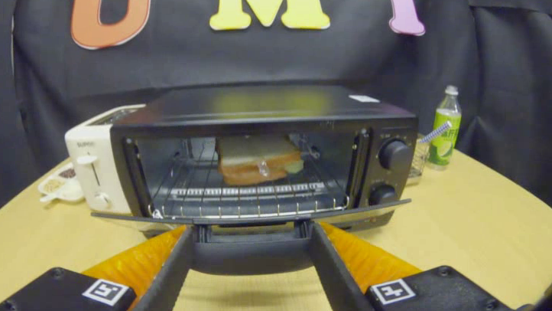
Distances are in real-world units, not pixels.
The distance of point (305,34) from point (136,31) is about 48.1 cm.
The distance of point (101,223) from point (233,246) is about 28.6 cm.
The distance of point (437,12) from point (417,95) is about 41.6 cm.
